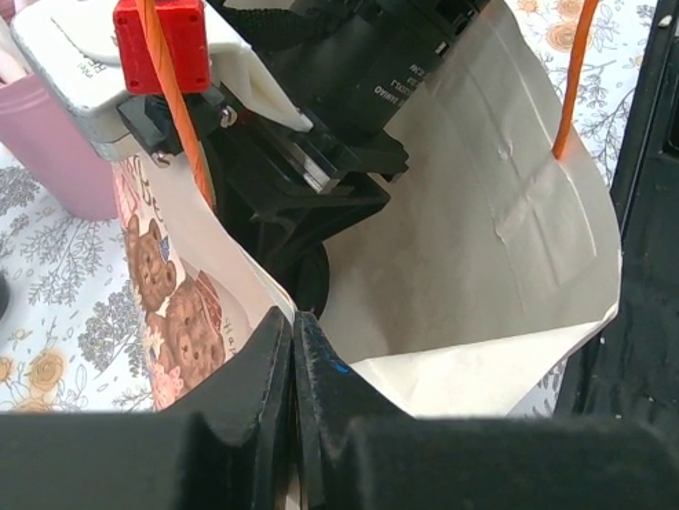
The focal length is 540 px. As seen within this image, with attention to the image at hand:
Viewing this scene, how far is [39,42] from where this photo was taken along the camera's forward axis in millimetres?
124

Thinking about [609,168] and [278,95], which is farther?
[609,168]

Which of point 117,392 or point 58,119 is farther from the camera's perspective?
point 117,392

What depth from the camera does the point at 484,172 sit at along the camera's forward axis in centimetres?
22.2

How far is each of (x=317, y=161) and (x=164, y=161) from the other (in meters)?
0.05

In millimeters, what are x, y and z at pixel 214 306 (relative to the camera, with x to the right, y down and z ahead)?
(-38, 16, 162)

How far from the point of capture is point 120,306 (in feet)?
1.37

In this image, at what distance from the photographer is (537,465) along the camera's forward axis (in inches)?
1.28

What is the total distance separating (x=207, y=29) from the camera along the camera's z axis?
13.1cm

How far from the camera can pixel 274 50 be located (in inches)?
7.28

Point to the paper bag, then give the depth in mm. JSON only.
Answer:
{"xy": [488, 223], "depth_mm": 221}

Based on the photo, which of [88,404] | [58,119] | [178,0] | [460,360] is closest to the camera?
[178,0]

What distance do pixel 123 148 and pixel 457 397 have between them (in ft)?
0.35

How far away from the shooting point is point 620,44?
501 mm

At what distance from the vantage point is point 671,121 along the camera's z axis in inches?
17.92

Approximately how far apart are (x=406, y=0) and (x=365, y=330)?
7.06 inches

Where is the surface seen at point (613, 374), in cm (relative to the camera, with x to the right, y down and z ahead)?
(18.0, 7.9, 36.9)

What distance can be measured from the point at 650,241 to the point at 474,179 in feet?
0.83
